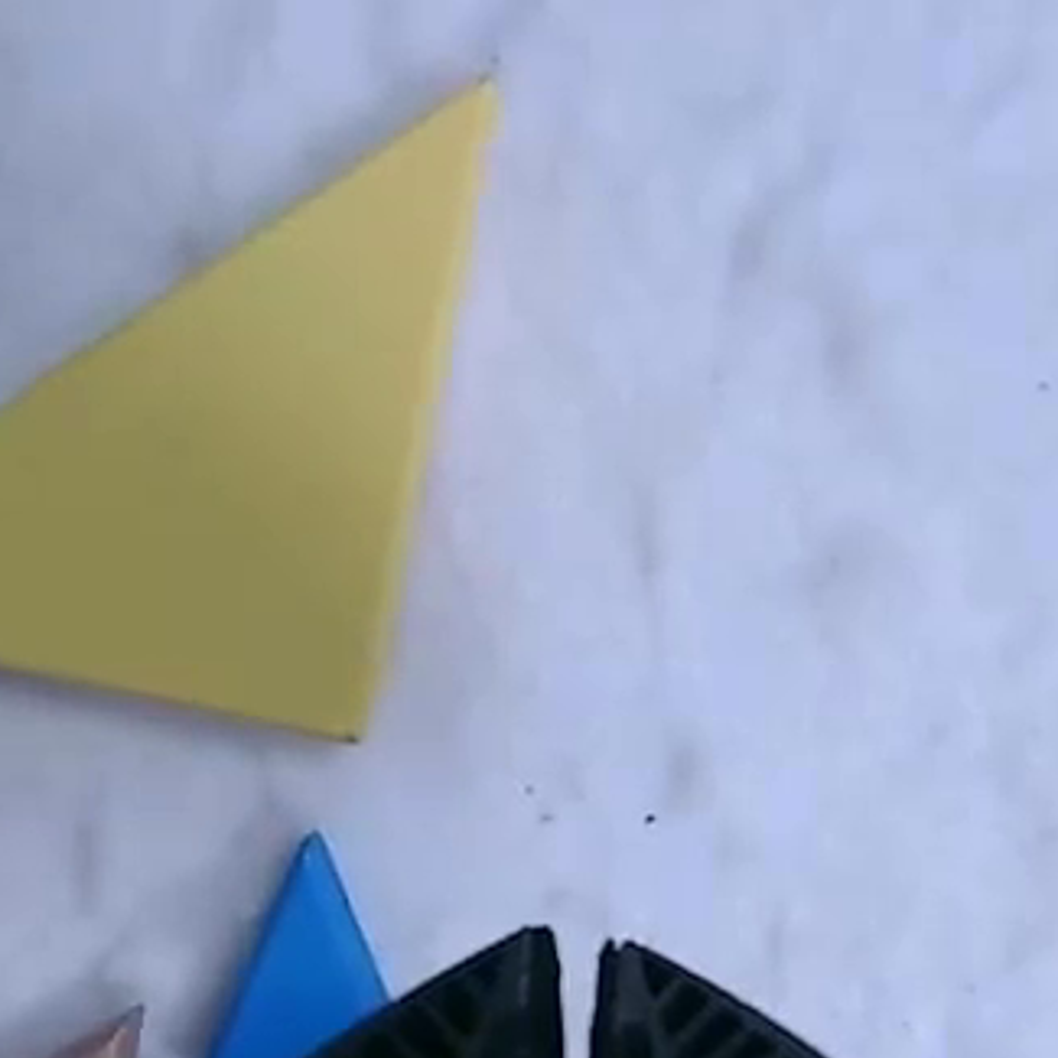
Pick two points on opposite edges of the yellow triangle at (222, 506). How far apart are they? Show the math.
Real size: about 4.7 cm
Endpoints: (107, 336), (367, 718)
Size in pixels = sqrt((367 - 107)^2 + (718 - 336)^2) = 462 px
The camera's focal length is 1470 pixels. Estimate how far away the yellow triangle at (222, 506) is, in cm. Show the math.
Distance from the camera = focal length * real size / size in pixels = 1470 * 4.7 / 462 = 15.0 cm
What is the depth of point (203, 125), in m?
0.156
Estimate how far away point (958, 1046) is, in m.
0.172
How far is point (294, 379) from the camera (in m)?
0.153
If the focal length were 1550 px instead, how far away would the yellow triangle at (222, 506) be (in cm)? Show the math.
Distance from the camera = focal length * real size / size in pixels = 1550 * 4.7 / 462 = 15.8 cm
